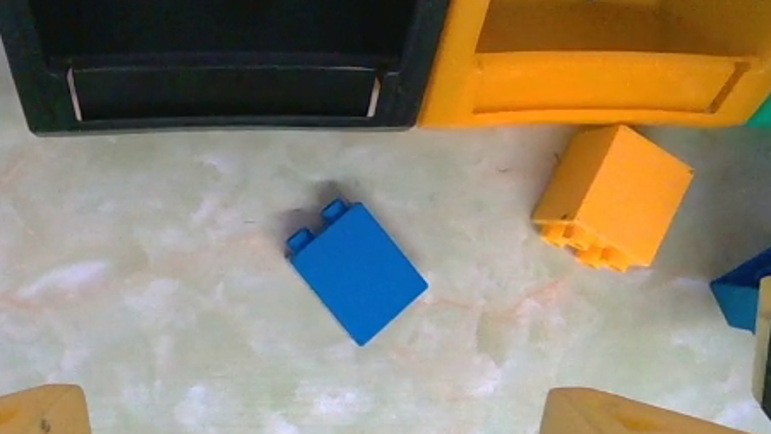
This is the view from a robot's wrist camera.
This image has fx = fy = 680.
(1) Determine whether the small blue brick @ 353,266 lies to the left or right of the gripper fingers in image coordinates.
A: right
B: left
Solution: A
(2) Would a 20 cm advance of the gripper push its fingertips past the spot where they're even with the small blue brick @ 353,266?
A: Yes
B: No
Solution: A
